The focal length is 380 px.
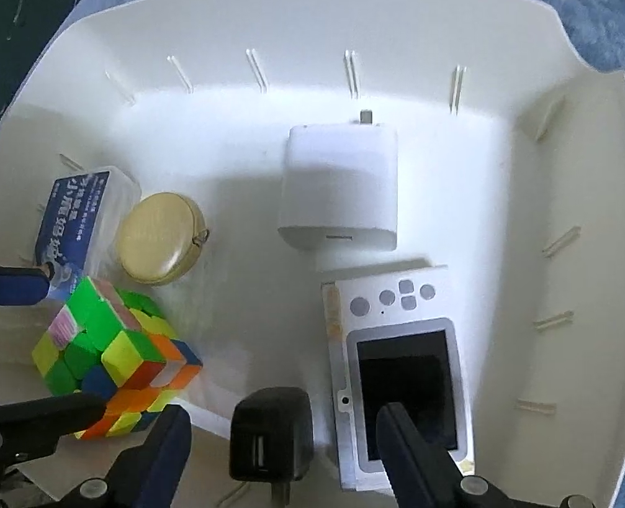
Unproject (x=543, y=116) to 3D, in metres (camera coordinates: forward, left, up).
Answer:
(0.170, -0.124, 0.078)

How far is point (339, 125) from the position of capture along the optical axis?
0.175m

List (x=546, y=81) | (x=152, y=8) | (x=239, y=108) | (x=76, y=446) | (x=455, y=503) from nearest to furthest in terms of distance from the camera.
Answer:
1. (x=455, y=503)
2. (x=76, y=446)
3. (x=546, y=81)
4. (x=152, y=8)
5. (x=239, y=108)

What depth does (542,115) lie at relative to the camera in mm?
171

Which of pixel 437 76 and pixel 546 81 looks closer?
pixel 546 81

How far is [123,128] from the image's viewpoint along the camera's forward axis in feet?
0.819

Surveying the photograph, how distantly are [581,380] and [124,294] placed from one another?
0.659ft

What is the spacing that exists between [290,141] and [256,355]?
0.104 meters

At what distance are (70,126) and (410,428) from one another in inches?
10.42

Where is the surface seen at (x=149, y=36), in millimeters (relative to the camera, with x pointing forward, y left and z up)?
(197, 97, 140)

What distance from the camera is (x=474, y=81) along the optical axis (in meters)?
0.176

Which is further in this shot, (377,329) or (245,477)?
(377,329)

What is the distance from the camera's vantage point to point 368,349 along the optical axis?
146 mm

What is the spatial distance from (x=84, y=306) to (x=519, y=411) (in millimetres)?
201

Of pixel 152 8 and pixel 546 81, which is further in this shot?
pixel 152 8

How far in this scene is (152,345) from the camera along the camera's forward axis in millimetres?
148

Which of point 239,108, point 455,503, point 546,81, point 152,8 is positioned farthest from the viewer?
point 239,108

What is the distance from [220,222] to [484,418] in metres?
0.168

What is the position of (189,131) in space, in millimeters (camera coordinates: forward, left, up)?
(233, 78, 82)

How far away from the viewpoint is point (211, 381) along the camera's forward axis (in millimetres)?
180

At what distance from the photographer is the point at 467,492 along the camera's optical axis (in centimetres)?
6.7

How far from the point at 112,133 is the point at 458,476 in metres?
0.291

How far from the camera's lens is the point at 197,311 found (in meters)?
0.193
